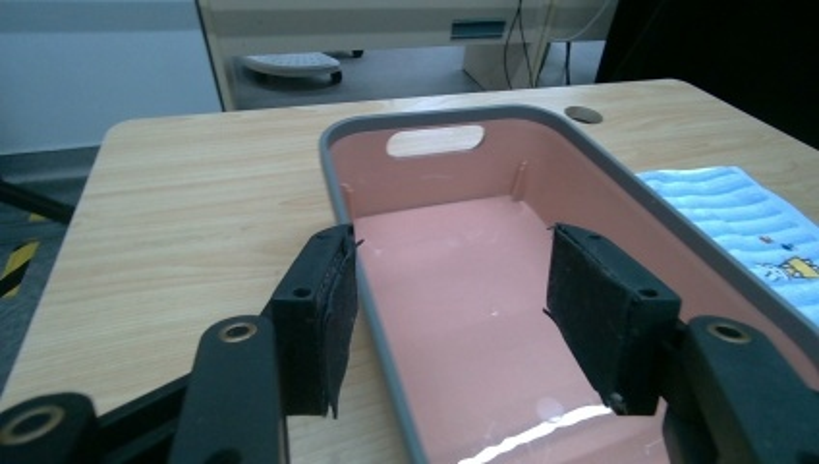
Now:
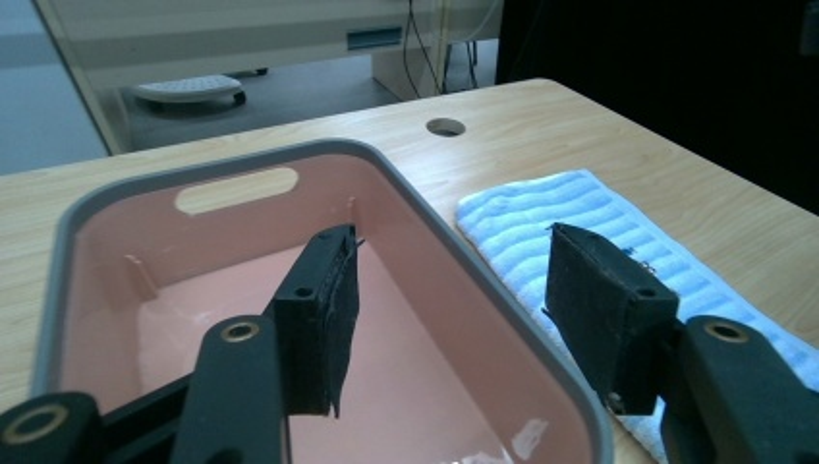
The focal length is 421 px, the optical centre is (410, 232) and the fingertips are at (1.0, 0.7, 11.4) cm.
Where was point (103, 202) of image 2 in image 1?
[343, 132]
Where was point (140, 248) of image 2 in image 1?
[354, 179]
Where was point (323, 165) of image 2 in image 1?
[507, 128]
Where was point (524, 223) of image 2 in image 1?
[679, 207]
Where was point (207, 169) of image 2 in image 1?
[420, 117]
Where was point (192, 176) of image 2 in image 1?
[407, 122]
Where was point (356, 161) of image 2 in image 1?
[539, 127]
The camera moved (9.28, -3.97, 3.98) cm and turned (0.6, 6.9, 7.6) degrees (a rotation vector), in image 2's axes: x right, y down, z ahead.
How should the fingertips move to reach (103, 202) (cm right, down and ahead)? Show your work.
Match in image 1: (343, 132)
Lens distortion: small
With the camera's turn undone = (343, 132) rotated by (-0.6, -6.9, -7.6) degrees = (277, 147)
Disparity in x = 277 - 103 = 174 px
Pixels from centre = 277 - 410 = -133 px
Depth = (focal length * move right - pixels from centre * move ahead) / disparity = (421 * 9.28 - (-133) * 3.98) / 174 = (3906.88 - (-529.34)) / 174 = 4436.22 / 174 = 25.5 cm
Right of the camera ~ -18.8 cm
Down from the camera ~ -1.9 cm
Offset = (right, down, depth) - fingertips = (-18.8, -1.9, 25.5) - (1.0, 0.7, 11.4) = (-19.8, -2.6, 14.1) cm
Would the fingertips close on that exact spot? no
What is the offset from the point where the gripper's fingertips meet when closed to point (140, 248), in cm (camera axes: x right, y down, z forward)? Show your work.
Match in image 1: (354, 179)
Lens distortion: small
With the camera's turn undone = (354, 179) rotated by (-0.6, -6.9, -7.6) degrees = (295, 194)
Disparity in x = 295 - 140 = 155 px
Pixels from centre = 295 - 410 = -115 px
Depth = (focal length * move right - pixels from centre * move ahead) / disparity = (421 * 9.28 - (-115) * 3.98) / 155 = (3906.88 - (-457.7)) / 155 = 4364.58 / 155 = 28.2 cm
Right of the camera ~ -18.3 cm
Down from the camera ~ 1.1 cm
Offset = (right, down, depth) - fingertips = (-18.3, 1.1, 28.2) - (1.0, 0.7, 11.4) = (-19.3, 0.4, 16.8) cm
Would the fingertips close on that exact spot? no
